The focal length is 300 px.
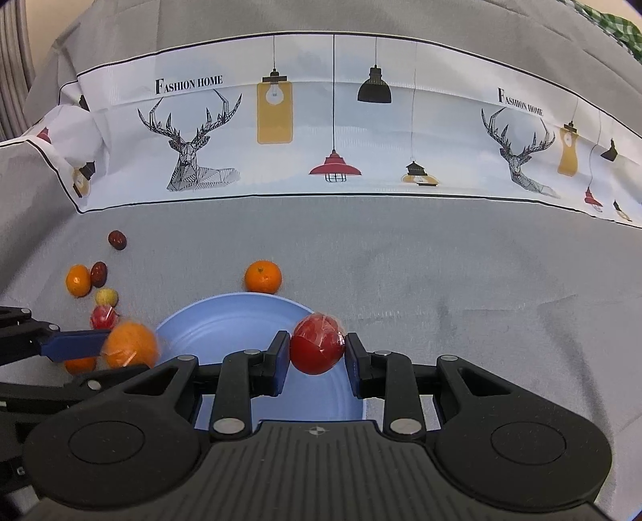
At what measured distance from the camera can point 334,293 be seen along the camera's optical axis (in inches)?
12.09

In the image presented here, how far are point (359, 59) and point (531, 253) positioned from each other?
1.315 ft

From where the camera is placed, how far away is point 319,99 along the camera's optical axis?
0.44 m

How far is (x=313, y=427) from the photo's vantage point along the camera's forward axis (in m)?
0.06

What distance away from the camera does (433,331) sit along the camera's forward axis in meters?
0.28

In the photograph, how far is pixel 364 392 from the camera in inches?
3.77

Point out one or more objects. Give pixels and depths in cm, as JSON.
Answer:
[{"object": "wrapped red fruit", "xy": [317, 348], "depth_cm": 13.2}]

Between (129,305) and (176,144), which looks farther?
(176,144)

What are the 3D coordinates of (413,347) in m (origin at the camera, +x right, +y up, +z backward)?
(0.091, -0.073, -0.265)

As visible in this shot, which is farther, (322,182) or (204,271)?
(322,182)

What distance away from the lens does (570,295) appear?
0.970 feet

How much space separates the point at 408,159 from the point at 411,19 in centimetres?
25.8

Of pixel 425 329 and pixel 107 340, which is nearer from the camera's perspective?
pixel 107 340

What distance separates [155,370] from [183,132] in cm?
50.5

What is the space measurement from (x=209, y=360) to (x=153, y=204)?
292 mm

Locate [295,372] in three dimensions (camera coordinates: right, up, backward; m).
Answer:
(-0.018, -0.088, -0.247)

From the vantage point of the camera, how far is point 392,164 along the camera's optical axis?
471mm

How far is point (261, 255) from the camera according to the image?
34.3cm
